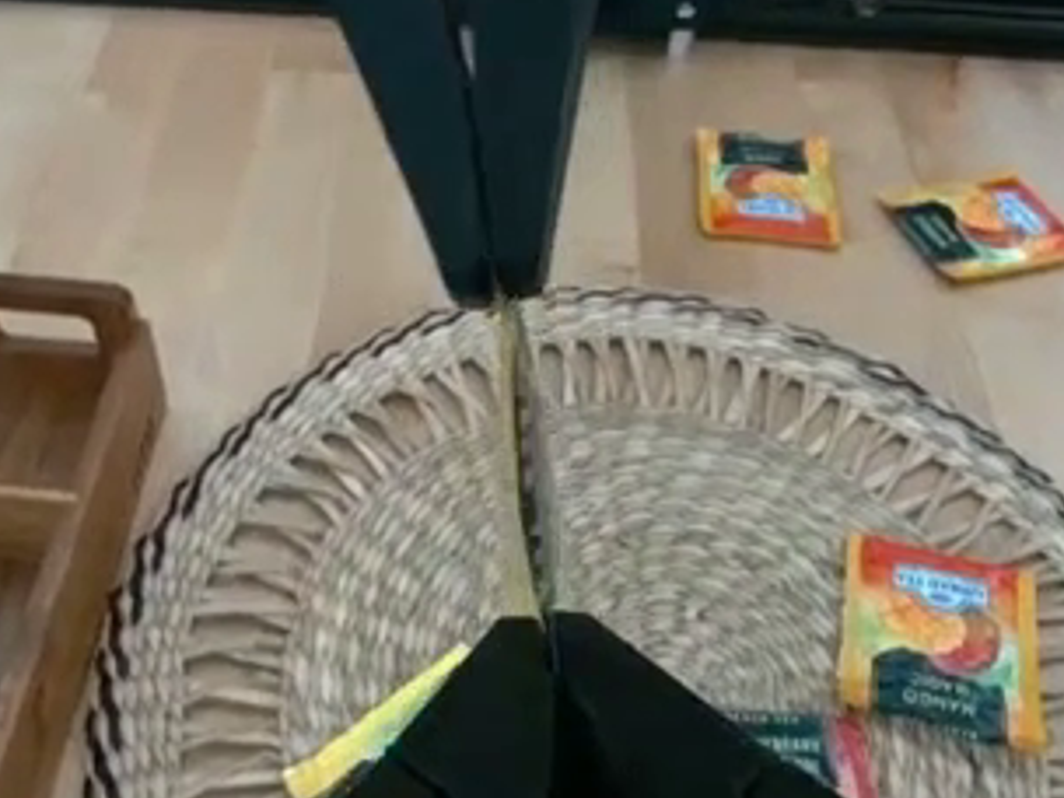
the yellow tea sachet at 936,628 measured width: 6.5 centimeters
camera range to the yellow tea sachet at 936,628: 38.4 centimeters
